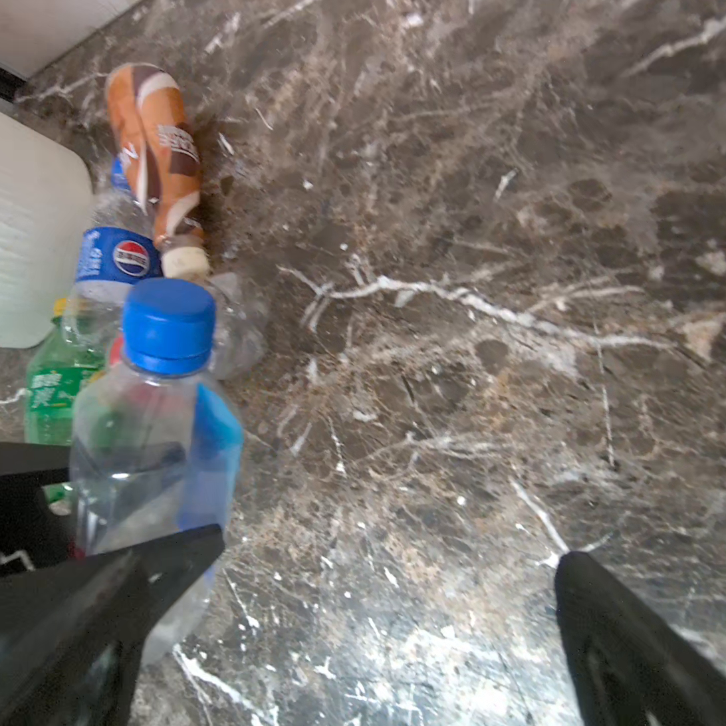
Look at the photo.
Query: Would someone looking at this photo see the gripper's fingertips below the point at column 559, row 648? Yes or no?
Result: No.
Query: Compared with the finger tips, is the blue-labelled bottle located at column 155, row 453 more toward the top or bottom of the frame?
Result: Top.
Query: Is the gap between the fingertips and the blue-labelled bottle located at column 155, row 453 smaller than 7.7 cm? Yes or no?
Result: No.
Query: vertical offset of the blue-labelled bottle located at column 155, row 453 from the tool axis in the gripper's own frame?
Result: Down: 2.4 cm.
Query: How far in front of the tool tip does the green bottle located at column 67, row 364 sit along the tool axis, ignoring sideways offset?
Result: Approximately 24.8 cm.
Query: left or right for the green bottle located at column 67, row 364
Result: Left.
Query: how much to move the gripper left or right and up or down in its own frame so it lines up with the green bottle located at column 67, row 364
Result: Left: 22.6 cm and down: 10.2 cm.
